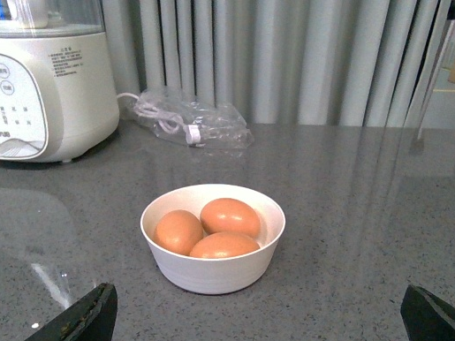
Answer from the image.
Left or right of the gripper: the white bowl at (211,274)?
left
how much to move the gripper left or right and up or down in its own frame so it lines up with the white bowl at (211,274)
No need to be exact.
0.02 m left and 0.09 m down
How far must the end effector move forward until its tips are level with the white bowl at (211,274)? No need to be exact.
about 0.12 m
